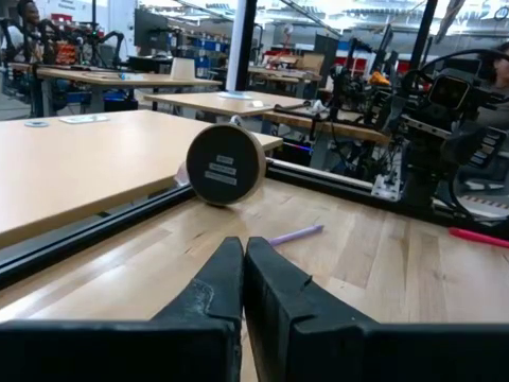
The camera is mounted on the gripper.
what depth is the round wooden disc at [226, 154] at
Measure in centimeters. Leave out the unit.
58.7
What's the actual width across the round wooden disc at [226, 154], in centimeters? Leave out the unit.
14.1
